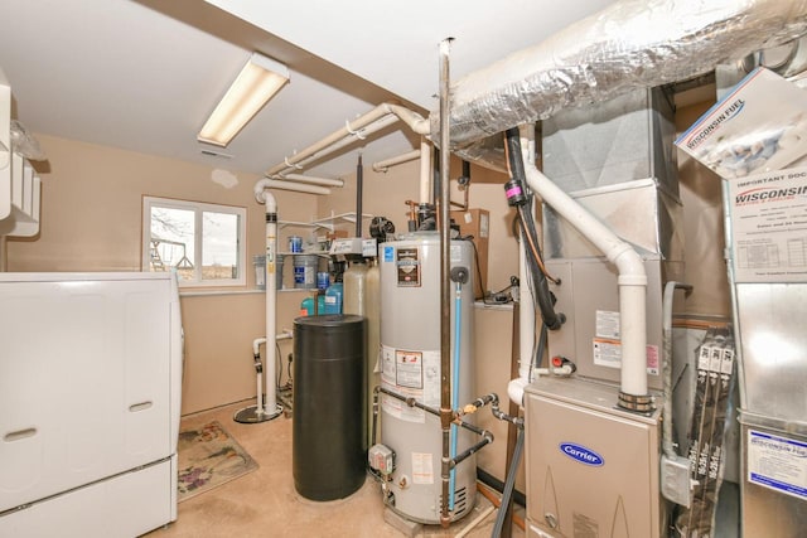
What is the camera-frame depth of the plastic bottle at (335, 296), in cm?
289.3
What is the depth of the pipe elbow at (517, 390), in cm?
155.2
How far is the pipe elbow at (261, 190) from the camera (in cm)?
363.2
